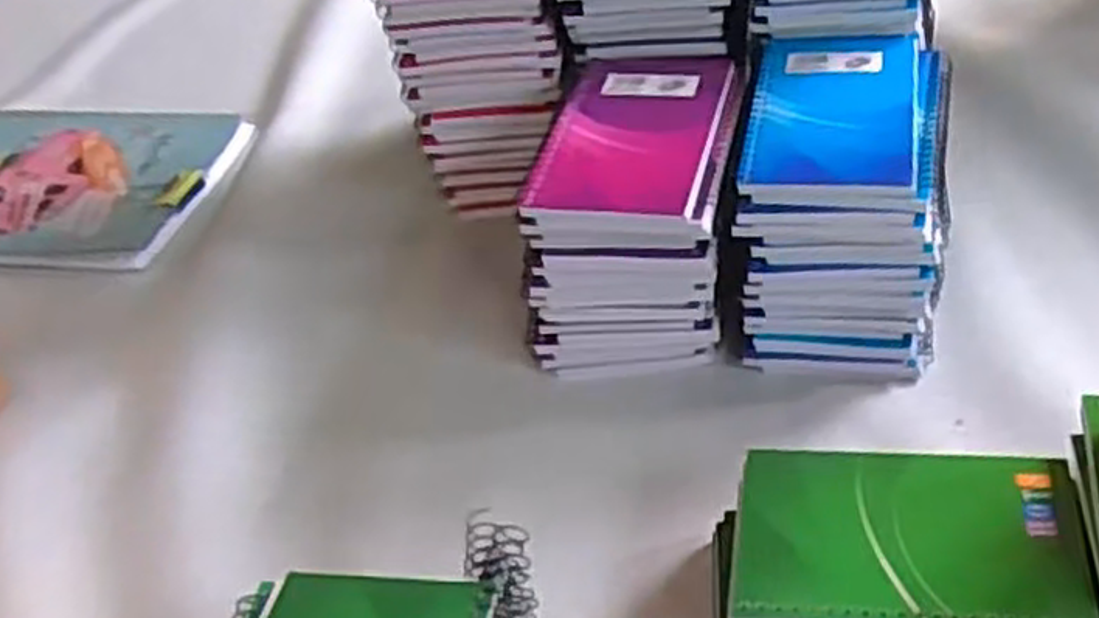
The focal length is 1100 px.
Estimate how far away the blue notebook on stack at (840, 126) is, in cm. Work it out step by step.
Endpoints: (749, 116), (920, 116)
True span ~ 8.5 cm
Span in pixels = 920 - 749 = 171 px
Depth = focal length * true span / span in pixels = 1100 * 8.5 / 171 = 54.7 cm
